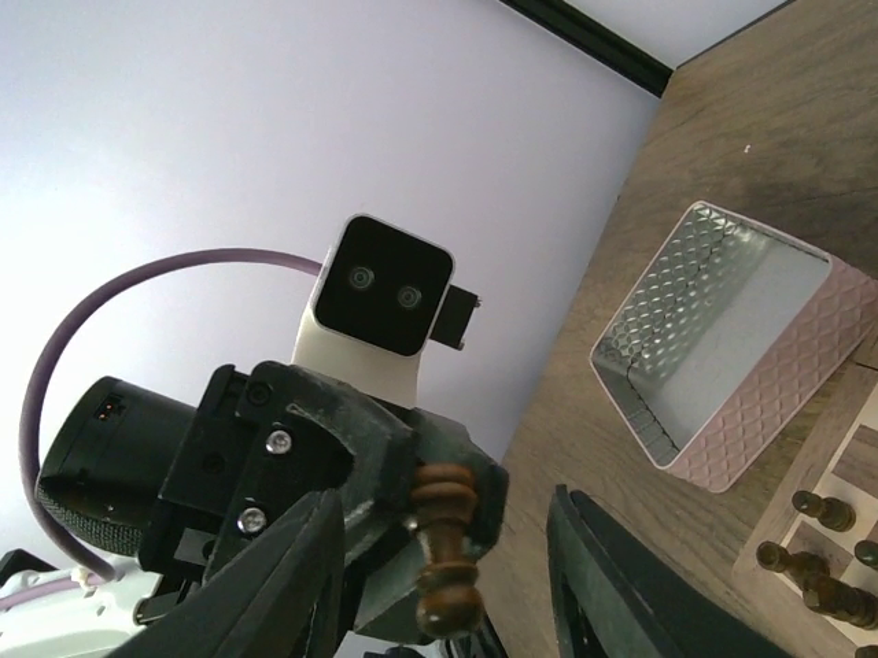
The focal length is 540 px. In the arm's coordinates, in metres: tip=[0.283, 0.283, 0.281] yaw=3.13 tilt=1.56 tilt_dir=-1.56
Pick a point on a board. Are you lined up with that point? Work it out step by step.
Board: pixel (837, 462)
Going straight down, the gripper lands at: (445, 522)
Offset right in the image ~ -0.004 m
Offset up in the image ~ 0.151 m
Image right, in the arm's axes = (cos(yaw), sin(yaw)) = (cos(3.13), sin(3.13)) = (-1.000, 0.012)
Image up, in the arm's axes = (-sin(yaw), cos(yaw)) = (-0.012, -1.000)
Move = offset right * image right + offset up * image up = -0.004 * (-1.000, 0.012) + 0.151 * (-0.012, -1.000) = (0.002, -0.151) m
New position = tip + move = (0.283, 0.283) + (0.002, -0.151) = (0.285, 0.132) m
Length of the move = sqrt(0.002**2 + (-0.151)**2) = 0.151 m
Lined up (within 0.02 m)? 0.151 >= 0.02, so no
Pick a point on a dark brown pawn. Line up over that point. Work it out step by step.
Dark brown pawn: pixel (833, 513)
Going straight down, the gripper lands at: (445, 522)
Offset right in the image ~ -0.020 m (measured in the arm's xy plane; from this camera angle, the point appears right of the landing spot)
Offset up in the image ~ 0.126 m
Image right, in the arm's axes = (cos(yaw), sin(yaw)) = (cos(3.13), sin(3.13)) = (-1.000, 0.012)
Image up, in the arm's axes = (-sin(yaw), cos(yaw)) = (-0.012, -1.000)
Move = offset right * image right + offset up * image up = -0.020 * (-1.000, 0.012) + 0.126 * (-0.012, -1.000) = (0.018, -0.126) m
New position = tip + move = (0.283, 0.283) + (0.018, -0.126) = (0.301, 0.157) m
Length of the move = sqrt(0.018**2 + (-0.126)**2) = 0.127 m
Lined up before moving (within 0.02 m)? 0.127 >= 0.02, so no
